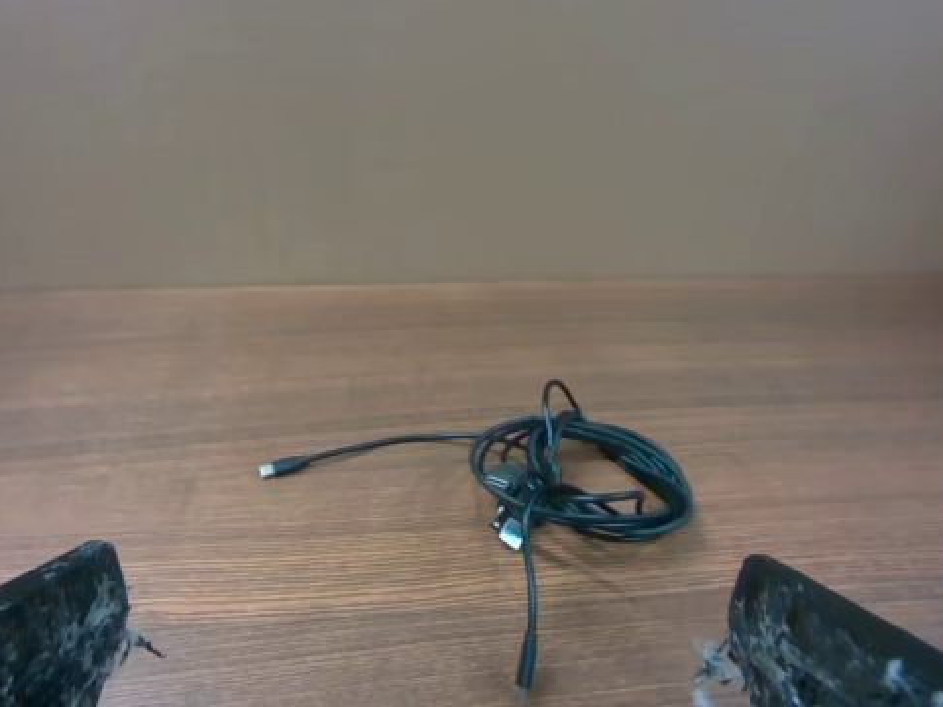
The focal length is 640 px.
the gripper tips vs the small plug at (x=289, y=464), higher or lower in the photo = Lower
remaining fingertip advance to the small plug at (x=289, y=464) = 24 centimeters
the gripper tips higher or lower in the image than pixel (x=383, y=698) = Higher
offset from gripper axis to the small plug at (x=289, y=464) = Left: 9 centimeters; down: 15 centimeters
